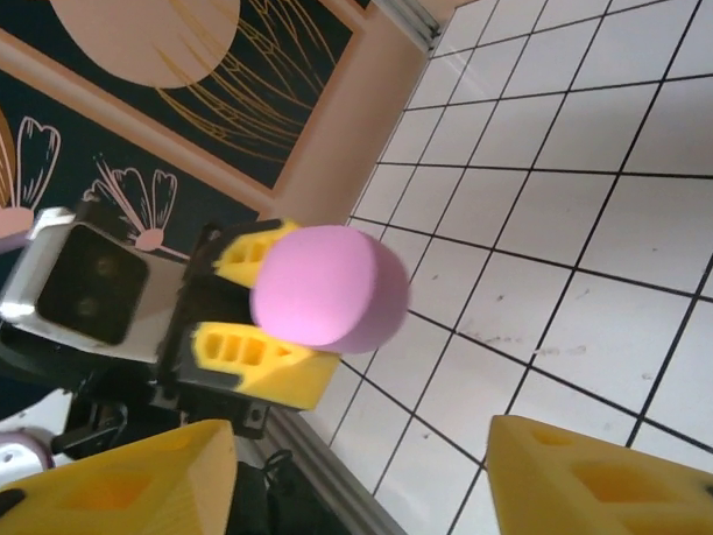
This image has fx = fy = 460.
**Question:** What is the depth separation between the spot at x=91, y=409 and the spot at x=124, y=146, the farther of the two? No need to be exact. Reply in plain English.
**Answer:** About 35 cm.

**Question:** Calculate the distance from the spot at x=552, y=104 to the spot at x=507, y=501. No need to be exact. Reply in plain English.
**Answer:** I'd say 54 cm.

**Question:** Would the spot at x=366, y=30 be more than 200 cm from the camera in this shot? Yes or no?
**Answer:** No

**Question:** Depth reading at the spot at x=44, y=250? No need to be exact. Reply in plain English.
**Answer:** It's about 17 cm away.

**Question:** Tell me the distance from the camera to the spot at x=507, y=501. No need to be exact. Reply in plain English.
**Answer:** About 8 cm.

**Question:** Give the depth of the spot at x=552, y=104 relative to the camera. No need to be exact. Reply in plain English.
**Answer:** The depth is 53 cm.

**Question:** What distance separates the spot at x=468, y=302 from the camera? No need to be exact. Reply in plain English.
**Answer:** About 50 cm from the camera.

**Question:** What distance separates the spot at x=468, y=302 from the spot at x=91, y=409? No need to be exact. Reply in plain English.
**Answer:** Around 37 cm.

